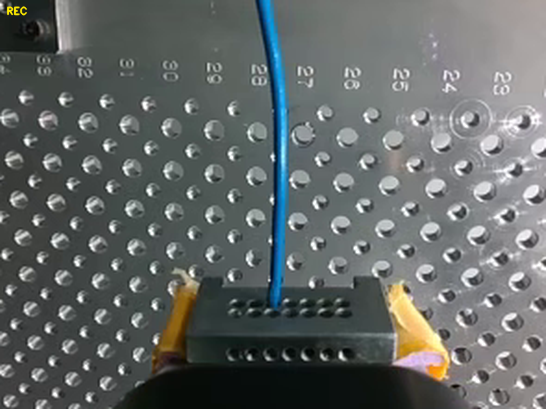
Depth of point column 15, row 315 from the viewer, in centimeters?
Approx. 30 centimetres.
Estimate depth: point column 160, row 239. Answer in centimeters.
Approx. 27 centimetres.
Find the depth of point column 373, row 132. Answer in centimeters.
Approx. 24 centimetres.
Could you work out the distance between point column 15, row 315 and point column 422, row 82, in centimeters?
Approx. 24 centimetres.
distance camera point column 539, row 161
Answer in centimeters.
Approx. 23 centimetres.
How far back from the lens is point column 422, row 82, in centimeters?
Approx. 23 centimetres.
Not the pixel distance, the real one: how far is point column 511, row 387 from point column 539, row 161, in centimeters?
Approx. 11 centimetres.
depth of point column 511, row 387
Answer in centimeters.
Approx. 26 centimetres.
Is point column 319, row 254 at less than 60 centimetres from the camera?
Yes.
